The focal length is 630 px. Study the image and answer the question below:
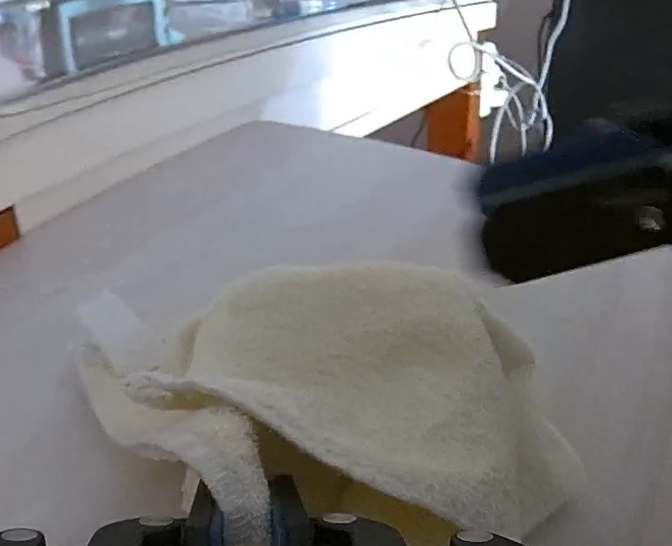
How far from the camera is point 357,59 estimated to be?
2.086ft

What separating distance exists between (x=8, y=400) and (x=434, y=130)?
97.7 cm

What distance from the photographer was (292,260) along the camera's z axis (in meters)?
0.338

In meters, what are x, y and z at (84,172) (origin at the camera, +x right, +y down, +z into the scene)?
(-0.167, -0.070, 0.393)

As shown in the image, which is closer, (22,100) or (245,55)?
(22,100)

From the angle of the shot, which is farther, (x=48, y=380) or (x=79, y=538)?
(x=48, y=380)

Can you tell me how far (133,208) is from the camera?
395 millimetres

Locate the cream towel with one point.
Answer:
(348,374)

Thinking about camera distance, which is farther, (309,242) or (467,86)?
(467,86)

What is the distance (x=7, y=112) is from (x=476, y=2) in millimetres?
777

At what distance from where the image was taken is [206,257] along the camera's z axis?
34.0cm

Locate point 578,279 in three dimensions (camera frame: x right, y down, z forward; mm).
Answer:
(135, 1, 330)

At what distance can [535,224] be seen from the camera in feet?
0.491

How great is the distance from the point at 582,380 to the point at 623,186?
147mm

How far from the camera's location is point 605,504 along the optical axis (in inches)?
7.86

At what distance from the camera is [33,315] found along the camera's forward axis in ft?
0.956

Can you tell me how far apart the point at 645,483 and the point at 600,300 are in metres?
0.125

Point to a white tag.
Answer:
(115, 324)

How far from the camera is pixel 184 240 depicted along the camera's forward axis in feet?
1.173
